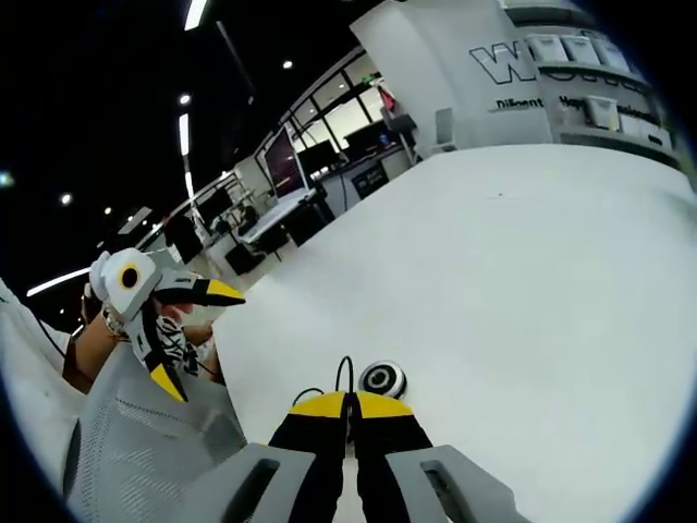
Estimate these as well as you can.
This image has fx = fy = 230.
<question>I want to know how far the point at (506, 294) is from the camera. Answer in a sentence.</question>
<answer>Its depth is about 0.211 m.</answer>
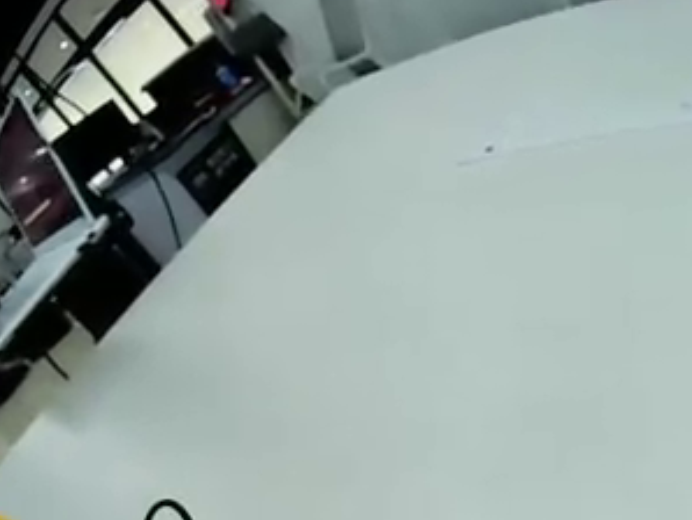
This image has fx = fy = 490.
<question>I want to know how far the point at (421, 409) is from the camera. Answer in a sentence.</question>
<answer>Its depth is about 0.265 m.</answer>
